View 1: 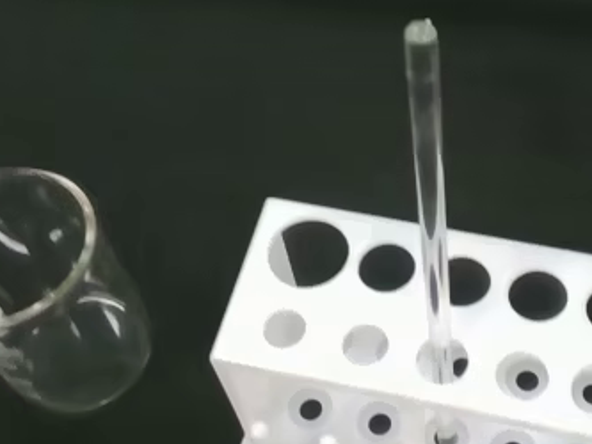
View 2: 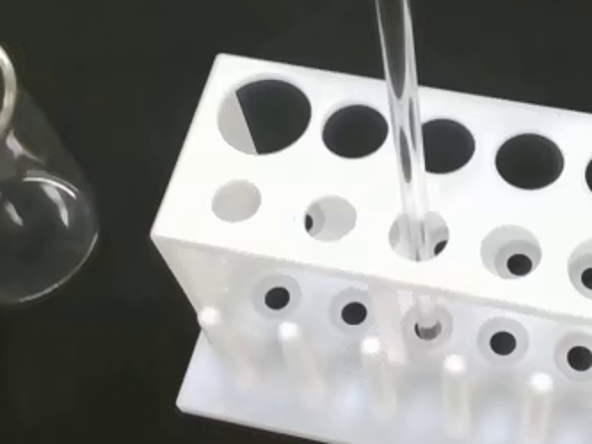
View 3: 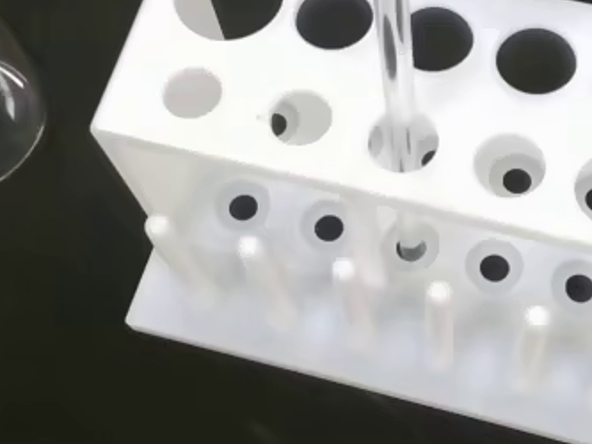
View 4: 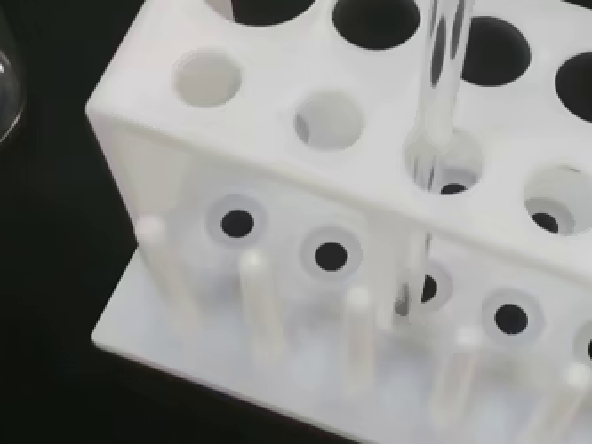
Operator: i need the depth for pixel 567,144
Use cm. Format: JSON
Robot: {"result_cm": 24.5}
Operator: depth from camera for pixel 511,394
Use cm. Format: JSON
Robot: {"result_cm": 30.5}
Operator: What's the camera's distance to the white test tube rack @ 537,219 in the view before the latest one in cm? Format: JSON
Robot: {"result_cm": 26.8}
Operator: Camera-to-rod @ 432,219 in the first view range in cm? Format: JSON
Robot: {"result_cm": 31.2}
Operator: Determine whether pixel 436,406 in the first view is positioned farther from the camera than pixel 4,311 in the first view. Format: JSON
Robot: {"result": false}
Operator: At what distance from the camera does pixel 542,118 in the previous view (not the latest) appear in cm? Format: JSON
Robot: {"result_cm": 27.9}
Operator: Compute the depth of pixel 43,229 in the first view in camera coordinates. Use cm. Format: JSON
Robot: {"result_cm": 45.6}
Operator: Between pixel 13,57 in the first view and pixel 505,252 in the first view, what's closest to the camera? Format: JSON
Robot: {"result": "pixel 505,252 in the first view"}
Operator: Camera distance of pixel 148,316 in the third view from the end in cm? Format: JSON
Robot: {"result_cm": 42.5}
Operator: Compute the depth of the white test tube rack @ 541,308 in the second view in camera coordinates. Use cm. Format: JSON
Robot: {"result_cm": 31.2}
